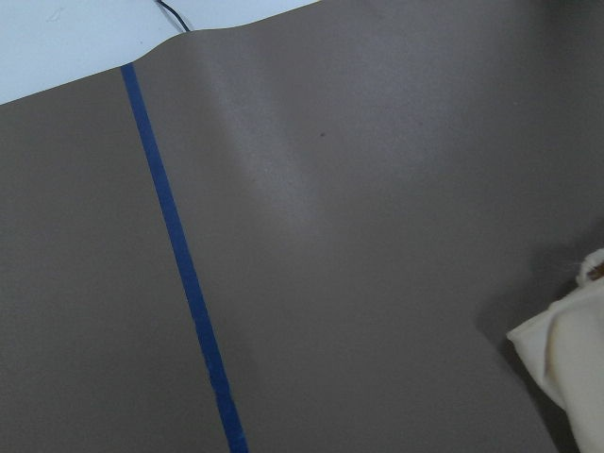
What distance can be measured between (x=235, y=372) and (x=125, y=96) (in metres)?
0.222

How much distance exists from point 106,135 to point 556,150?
0.325m

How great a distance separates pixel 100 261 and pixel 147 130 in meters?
0.102

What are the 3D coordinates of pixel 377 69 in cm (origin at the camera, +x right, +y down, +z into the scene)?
(5.8, -12.2, 33.6)

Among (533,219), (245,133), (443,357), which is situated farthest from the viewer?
(245,133)

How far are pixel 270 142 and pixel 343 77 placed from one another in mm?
77

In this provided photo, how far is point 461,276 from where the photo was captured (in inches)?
11.13

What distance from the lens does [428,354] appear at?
0.268 metres

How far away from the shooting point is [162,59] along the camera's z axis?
34.3 cm

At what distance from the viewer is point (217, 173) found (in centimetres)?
31.2

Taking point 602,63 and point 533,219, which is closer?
point 533,219

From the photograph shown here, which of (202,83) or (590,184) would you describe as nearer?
(590,184)

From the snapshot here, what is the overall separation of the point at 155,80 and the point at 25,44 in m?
0.250

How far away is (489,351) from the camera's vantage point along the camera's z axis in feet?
0.876

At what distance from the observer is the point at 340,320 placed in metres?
0.276

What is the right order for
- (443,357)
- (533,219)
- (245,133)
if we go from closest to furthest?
1. (443,357)
2. (533,219)
3. (245,133)

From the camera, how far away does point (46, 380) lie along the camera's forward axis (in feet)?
0.889

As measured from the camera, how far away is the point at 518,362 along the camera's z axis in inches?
10.42

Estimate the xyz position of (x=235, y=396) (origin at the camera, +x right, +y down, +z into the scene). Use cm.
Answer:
(-4.0, 10.1, 26.4)

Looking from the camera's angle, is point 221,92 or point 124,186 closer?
point 124,186

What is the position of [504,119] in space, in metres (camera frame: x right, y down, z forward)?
(0.147, -0.080, 0.319)

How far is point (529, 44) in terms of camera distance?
1.112ft

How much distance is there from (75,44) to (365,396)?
46.4cm
